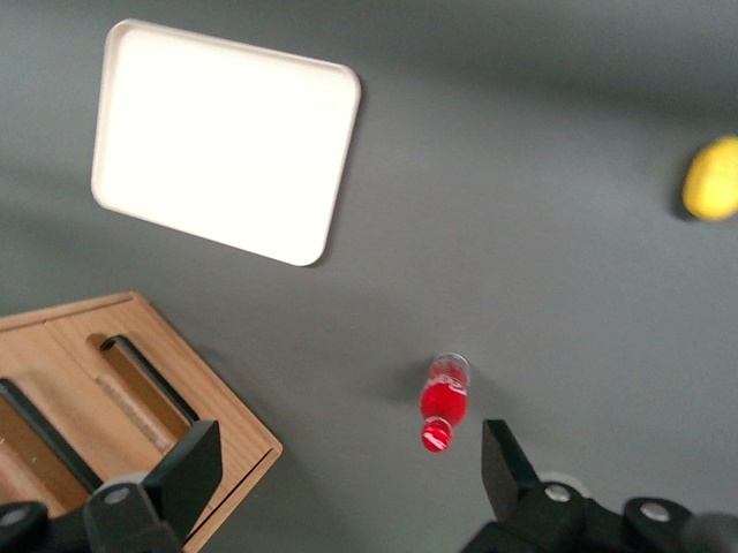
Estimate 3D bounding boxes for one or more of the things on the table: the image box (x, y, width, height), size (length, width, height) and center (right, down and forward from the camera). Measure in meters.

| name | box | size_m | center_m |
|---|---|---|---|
| red soda bottle | [420, 353, 49, 100] | [0.050, 0.037, 0.190] | [0.090, 0.134, 0.515] |

